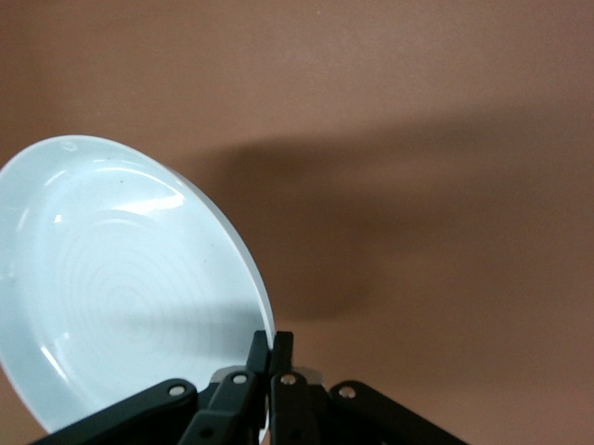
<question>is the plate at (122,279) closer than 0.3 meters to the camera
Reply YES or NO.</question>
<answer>YES</answer>
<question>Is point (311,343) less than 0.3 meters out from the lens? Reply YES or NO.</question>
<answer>NO</answer>
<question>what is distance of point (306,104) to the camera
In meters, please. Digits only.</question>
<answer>0.322</answer>
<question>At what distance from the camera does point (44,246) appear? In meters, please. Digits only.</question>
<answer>0.194</answer>
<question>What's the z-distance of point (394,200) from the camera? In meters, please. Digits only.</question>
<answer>0.336</answer>
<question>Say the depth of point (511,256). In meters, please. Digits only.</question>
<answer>0.333</answer>
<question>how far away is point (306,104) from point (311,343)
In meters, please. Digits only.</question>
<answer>0.257</answer>
